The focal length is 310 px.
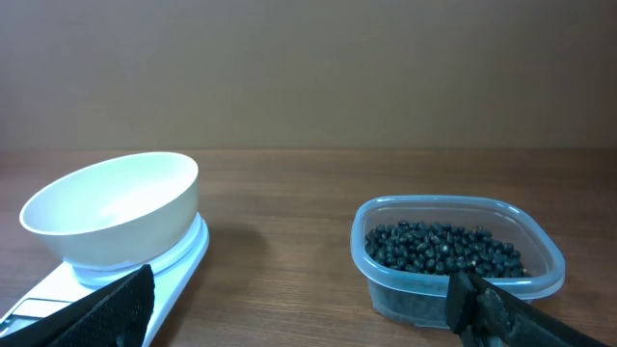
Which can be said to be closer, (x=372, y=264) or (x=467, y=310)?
(x=467, y=310)

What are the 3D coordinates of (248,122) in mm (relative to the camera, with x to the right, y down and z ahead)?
(-114, -100, 626)

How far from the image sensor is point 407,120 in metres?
0.574

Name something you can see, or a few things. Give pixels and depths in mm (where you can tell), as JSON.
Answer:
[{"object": "white scale", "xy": [178, 260], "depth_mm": 331}, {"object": "clear plastic tub", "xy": [387, 288]}, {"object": "white bowl", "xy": [110, 221]}]

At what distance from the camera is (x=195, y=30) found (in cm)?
55.5

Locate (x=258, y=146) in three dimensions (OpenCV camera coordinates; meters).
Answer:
(-0.096, -0.054, 0.648)

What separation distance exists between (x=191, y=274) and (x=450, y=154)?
0.469 metres

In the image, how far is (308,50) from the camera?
0.542m

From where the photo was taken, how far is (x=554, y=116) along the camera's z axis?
0.531 m

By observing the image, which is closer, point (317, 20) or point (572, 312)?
point (572, 312)

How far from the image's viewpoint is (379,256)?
0.276 m

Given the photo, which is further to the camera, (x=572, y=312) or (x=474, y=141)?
(x=474, y=141)

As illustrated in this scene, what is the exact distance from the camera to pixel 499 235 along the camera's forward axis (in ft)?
0.991

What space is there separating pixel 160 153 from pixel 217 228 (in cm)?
12.2

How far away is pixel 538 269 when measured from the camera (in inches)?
9.79

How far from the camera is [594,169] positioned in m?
0.483

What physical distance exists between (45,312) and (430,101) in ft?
1.937

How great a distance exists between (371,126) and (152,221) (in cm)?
42.6
